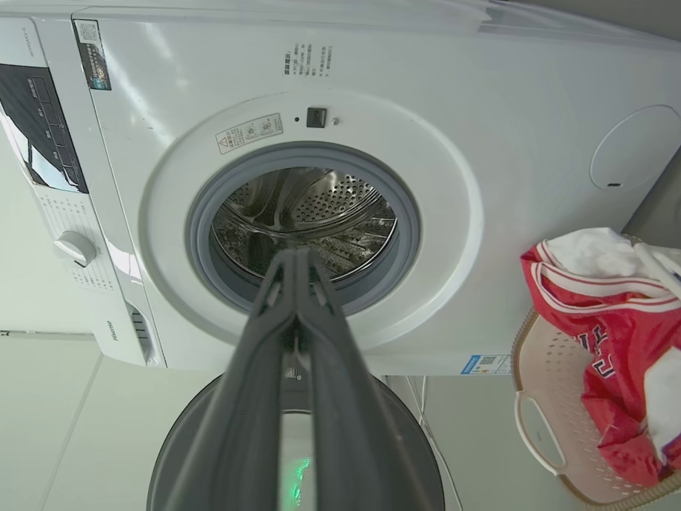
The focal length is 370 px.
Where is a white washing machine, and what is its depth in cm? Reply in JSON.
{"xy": [403, 132], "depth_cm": 42.7}
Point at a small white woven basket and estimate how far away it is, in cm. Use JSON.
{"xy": [551, 360], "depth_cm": 55.1}
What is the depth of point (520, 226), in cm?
49.3
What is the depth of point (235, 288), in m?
0.612
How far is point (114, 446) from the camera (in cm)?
124.3
